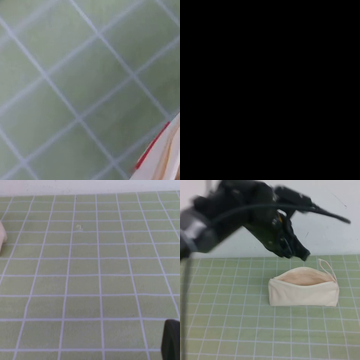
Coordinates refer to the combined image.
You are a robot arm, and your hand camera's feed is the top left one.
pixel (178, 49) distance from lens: 0.39 m
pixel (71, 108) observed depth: 0.39 m
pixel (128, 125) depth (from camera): 0.38 m
